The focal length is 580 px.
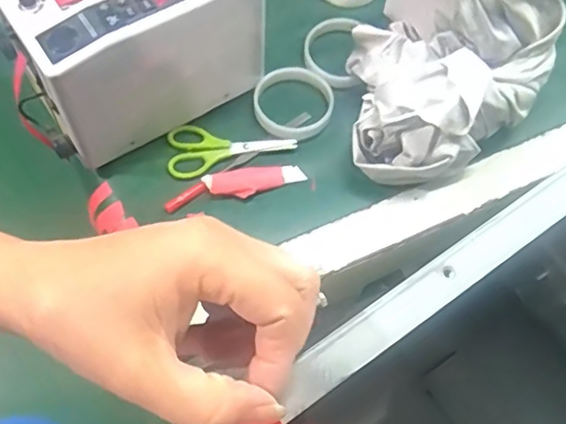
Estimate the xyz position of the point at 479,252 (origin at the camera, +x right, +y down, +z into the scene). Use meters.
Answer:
(0.079, 0.017, 0.234)

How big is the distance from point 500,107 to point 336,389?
0.438 metres

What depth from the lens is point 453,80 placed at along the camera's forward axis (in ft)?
1.808

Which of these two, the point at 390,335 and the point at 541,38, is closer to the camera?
the point at 390,335

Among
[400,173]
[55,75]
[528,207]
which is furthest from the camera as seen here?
[400,173]

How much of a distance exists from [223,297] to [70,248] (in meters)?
0.057

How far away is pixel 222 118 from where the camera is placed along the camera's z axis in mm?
622

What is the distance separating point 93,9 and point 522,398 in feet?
1.620

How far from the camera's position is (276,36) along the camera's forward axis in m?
0.656

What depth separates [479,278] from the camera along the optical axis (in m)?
0.231

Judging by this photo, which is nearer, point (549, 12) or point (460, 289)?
point (460, 289)

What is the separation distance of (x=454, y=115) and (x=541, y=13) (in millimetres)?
160

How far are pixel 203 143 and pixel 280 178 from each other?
0.086 meters

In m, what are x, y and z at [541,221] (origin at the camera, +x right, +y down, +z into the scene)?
(0.106, 0.004, 0.241)

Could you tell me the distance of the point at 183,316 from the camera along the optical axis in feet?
0.608

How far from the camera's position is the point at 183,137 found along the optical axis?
605 mm

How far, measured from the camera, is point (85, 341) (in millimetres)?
178

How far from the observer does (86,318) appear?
179mm

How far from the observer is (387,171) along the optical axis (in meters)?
0.569

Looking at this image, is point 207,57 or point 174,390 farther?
point 207,57

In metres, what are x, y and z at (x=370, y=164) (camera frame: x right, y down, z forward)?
(0.086, -0.045, 0.574)

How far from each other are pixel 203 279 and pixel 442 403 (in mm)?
398

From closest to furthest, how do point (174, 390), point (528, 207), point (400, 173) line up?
point (174, 390) → point (528, 207) → point (400, 173)
